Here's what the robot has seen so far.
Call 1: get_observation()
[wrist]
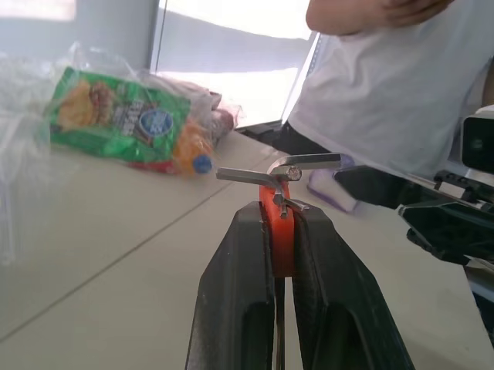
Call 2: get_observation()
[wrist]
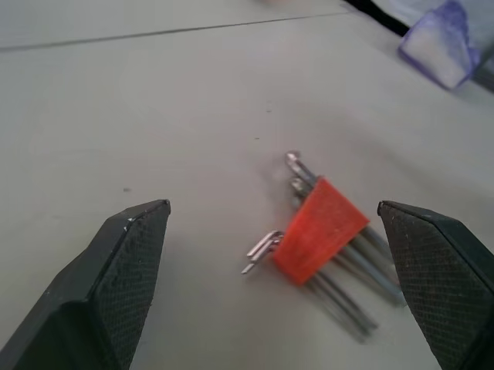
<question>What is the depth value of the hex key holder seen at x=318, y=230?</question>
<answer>0.108 m</answer>
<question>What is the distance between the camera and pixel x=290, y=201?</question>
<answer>0.141 m</answer>
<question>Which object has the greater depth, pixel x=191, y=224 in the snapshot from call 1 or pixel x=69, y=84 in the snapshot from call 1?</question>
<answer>pixel x=69, y=84 in the snapshot from call 1</answer>
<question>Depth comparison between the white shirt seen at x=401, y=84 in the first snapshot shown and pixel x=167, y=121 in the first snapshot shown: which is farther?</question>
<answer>the white shirt seen at x=401, y=84 in the first snapshot shown</answer>
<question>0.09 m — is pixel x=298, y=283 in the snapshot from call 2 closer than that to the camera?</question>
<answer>no</answer>
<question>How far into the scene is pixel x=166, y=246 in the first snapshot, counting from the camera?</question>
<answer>0.330 m</answer>
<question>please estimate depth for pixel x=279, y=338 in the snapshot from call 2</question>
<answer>0.098 m</answer>
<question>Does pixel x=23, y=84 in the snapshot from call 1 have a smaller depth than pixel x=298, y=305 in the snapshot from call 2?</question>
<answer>no</answer>
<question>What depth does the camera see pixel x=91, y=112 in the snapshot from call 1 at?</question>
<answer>0.459 m</answer>
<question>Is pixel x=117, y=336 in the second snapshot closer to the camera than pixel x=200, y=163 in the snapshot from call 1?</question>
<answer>yes</answer>
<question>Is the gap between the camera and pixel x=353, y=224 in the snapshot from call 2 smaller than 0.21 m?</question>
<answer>yes</answer>
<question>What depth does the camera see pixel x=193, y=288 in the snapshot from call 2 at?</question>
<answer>0.094 m</answer>
